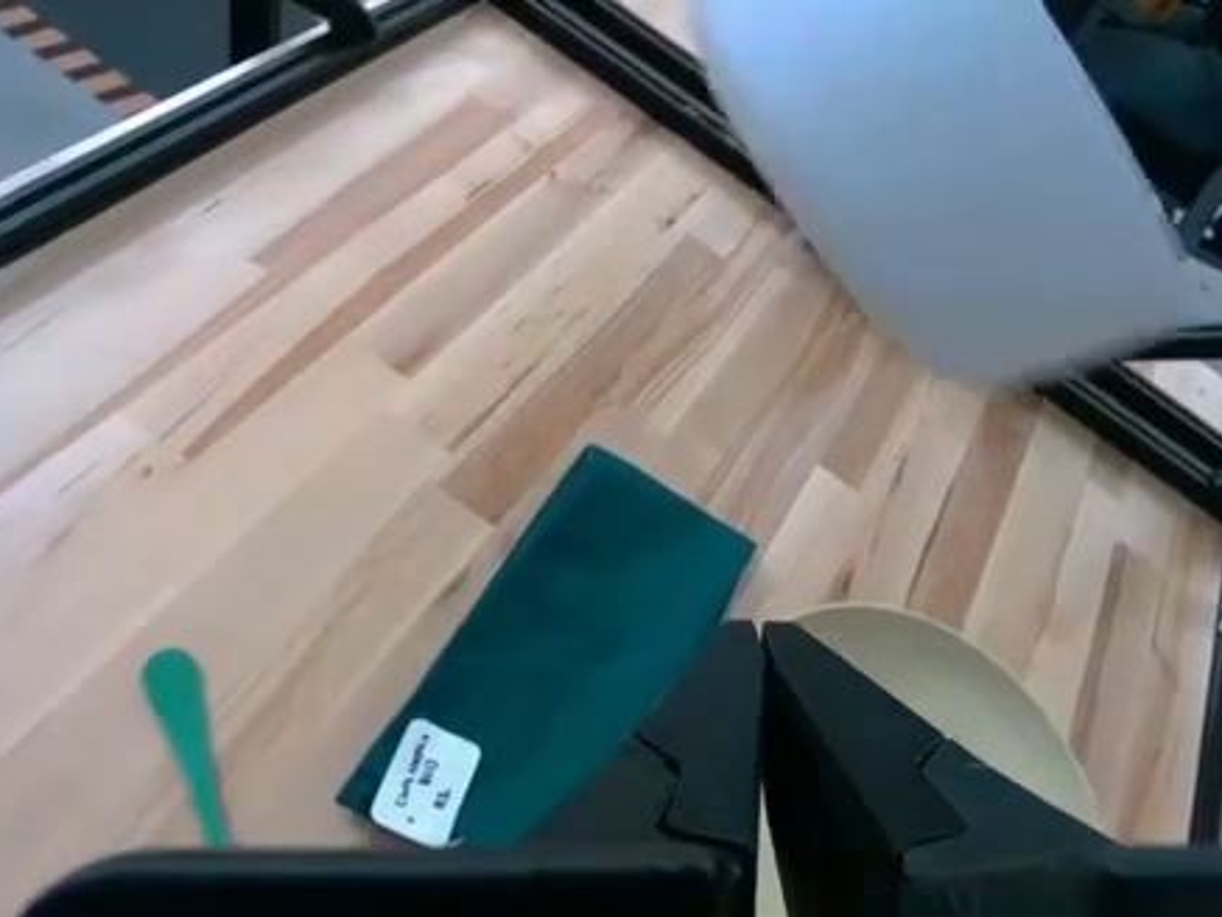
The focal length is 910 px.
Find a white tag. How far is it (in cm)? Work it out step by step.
Pixel: (434, 764)
Endpoints: (405, 834), (449, 734)
Span in pixels = sqrt((449 - 405)**2 + (834 - 734)**2) = 109 px
Physical span ~ 4.6 cm
Depth = focal length * physical span / span in pixels = 910 * 4.6 / 109 = 38.4 cm
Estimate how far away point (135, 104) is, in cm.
169.8
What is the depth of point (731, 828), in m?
0.06
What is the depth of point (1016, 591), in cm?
60.8
